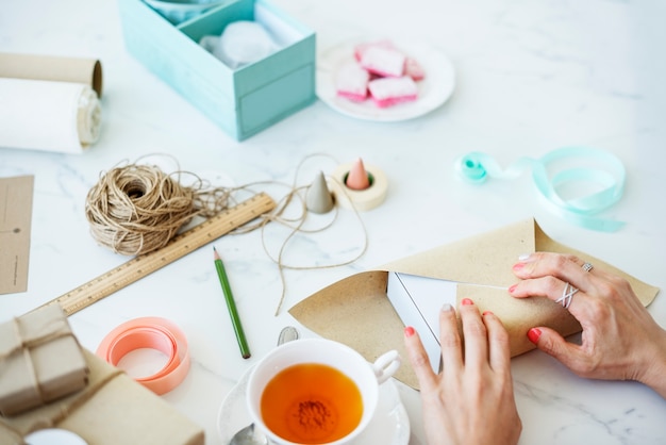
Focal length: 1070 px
Operator: Could you tell me whether the ball of twine would fit into a gap 4 centimetres wide?
Robot: no
Operator: Can u tell how long the white saucer at (398, 112) is
Answer in cm.
Robot: About 14.1 centimetres, I think.
Operator: Which lies at a shorter distance from the camera: the white saucer at (398, 112) or the kraft paper envelope?
Robot: The kraft paper envelope sits closer.
Operator: Find the distance between the ball of twine and the camera. Answer in cm.
Robot: That's 90.4 centimetres.
Operator: How far from the camera would you say the wooden ruler is, in cm?
Robot: Close to 92.6 centimetres.
Operator: What distance separates the mint green ribbon roll at (560, 179) from the camera, in cm?
Robot: Approximately 101.4 centimetres.
